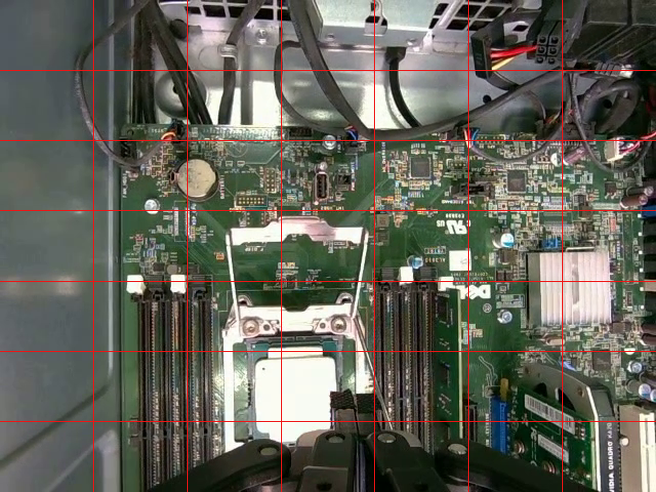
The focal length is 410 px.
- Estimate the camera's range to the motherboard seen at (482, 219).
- 9.2 in.
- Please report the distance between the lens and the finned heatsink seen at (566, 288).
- 8.8 in.
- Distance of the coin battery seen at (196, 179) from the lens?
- 8.3 in.
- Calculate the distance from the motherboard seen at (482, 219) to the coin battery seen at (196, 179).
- 6.3 in.
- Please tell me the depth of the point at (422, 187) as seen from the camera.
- 9.0 in.
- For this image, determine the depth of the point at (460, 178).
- 9.2 in.
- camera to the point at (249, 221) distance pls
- 8.6 in.
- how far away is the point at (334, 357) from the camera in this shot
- 8.5 in.
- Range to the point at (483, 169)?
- 9.2 in.
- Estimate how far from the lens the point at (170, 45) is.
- 8.7 in.
